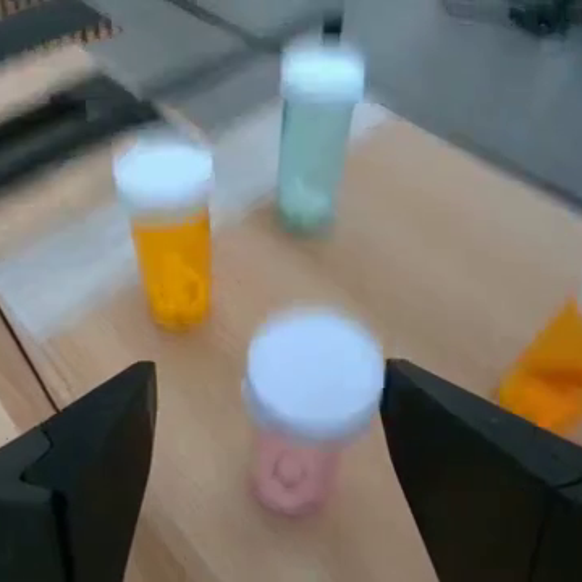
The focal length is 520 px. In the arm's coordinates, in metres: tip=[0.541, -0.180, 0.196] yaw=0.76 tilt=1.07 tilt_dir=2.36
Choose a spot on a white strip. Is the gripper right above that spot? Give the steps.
White strip: at (73, 269)
Going straight down, the gripper lands at: (273, 383)
Gap right in the image ≈ -0.069 m
Gap up in the image ≈ 0.078 m
Image right, in the arm's axes = (cos(yaw), sin(yaw)) = (cos(0.76), sin(0.76)) = (0.725, 0.689)
Image up, in the arm's axes = (-sin(yaw), cos(yaw)) = (-0.689, 0.725)
Move = gap right × image right + gap up × image up = -0.069 × (0.725, 0.689) + 0.078 × (-0.689, 0.725) = (-0.104, 0.009) m
Target = tip + move = (0.541, -0.180) + (-0.104, 0.009) = (0.437, -0.171) m
Distance to move = √((-0.104)² + 0.009²) = 0.104 m
Lined up (within 0.02 m)? 0.104 ≥ 0.02, so no
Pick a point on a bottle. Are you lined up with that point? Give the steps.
Bottle: at (162, 170)
Going straight down, the gripper lands at: (273, 383)
Gap right in the image ≈ -0.025 m
Gap up in the image ≈ 0.057 m
Image right, in the arm's axes = (cos(yaw), sin(yaw)) = (cos(0.76), sin(0.76)) = (0.725, 0.689)
Image up, in the arm's axes = (-sin(yaw), cos(yaw)) = (-0.689, 0.725)
Move = gap right × image right + gap up × image up = -0.025 × (0.725, 0.689) + 0.057 × (-0.689, 0.725) = (-0.057, 0.024) m
Target = tip + move = (0.541, -0.180) + (-0.057, 0.024) = (0.484, -0.156) m
Distance to move = √((-0.057)² + 0.024²) = 0.062 m
Lined up (within 0.02 m)? 0.062 ≥ 0.02, so no
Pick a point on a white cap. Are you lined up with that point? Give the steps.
White cap: at (314, 387)
Going straight down, the gripper lands at: (273, 383)
Gap right in the image ≈ 0.007 m
Gap up in the image ≈ -0.007 m
Image right, in the arm's axes = (cos(yaw), sin(yaw)) = (cos(0.76), sin(0.76)) = (0.725, 0.689)
Image up, in the arm's axes = (-sin(yaw), cos(yaw)) = (-0.689, 0.725)
Move = gap right × image right + gap up × image up = 0.007 × (0.725, 0.689) + (-0.007) × (-0.689, 0.725) = (0.010, 0.000) m
Target = tip + move = (0.541, -0.180) + (0.010, 0.000) = (0.551, -0.180) m
Distance to move = √(0.010² + 0.000²) = 0.010 m
Lined up (within 0.02 m)? 0.010 < 0.02, so yes
